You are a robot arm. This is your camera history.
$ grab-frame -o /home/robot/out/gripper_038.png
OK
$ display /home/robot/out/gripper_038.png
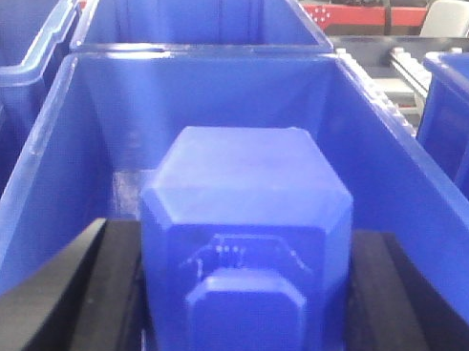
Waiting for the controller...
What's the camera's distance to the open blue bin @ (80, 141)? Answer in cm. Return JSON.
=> {"answer_cm": 52.5}
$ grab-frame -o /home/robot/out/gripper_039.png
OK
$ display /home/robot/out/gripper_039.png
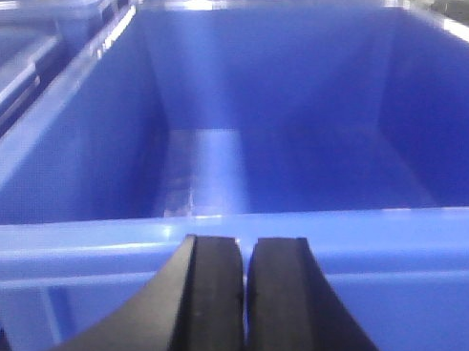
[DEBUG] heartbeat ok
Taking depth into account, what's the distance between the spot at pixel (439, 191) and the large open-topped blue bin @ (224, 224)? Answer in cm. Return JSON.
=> {"answer_cm": 35.4}
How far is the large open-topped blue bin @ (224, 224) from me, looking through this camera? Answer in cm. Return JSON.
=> {"answer_cm": 18.6}
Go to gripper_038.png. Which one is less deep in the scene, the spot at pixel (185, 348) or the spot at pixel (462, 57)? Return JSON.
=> {"answer": "spot at pixel (185, 348)"}
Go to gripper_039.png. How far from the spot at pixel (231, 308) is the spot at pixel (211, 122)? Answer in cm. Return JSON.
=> {"answer_cm": 54.8}
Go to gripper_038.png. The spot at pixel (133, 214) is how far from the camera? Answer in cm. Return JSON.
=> {"answer_cm": 57.6}
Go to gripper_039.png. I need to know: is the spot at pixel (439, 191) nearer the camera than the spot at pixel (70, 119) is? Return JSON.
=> {"answer": false}
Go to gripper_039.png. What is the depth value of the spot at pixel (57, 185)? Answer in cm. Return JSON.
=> {"answer_cm": 27.5}
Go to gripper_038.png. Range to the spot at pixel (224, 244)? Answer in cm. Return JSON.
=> {"answer_cm": 8.5}
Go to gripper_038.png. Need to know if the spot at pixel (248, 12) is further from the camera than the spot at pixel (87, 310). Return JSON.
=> {"answer": true}
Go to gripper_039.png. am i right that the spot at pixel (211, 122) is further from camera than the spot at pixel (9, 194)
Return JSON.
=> {"answer": true}
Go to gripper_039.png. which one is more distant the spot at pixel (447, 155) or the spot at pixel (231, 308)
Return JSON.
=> {"answer": "spot at pixel (447, 155)"}
